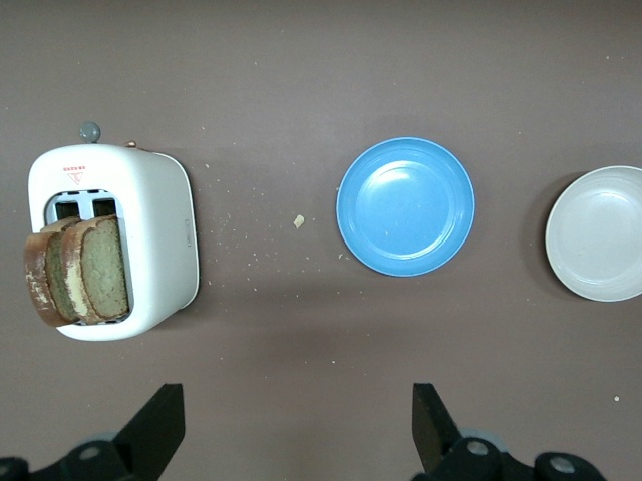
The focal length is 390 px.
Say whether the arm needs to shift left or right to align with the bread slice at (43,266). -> Left.
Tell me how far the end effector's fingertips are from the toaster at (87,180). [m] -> 0.377 metres.
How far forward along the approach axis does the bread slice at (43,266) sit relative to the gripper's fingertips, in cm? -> 20.6 centimetres.
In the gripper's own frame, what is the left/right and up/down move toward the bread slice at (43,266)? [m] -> Left: 0.258 metres; up: 0.024 metres.
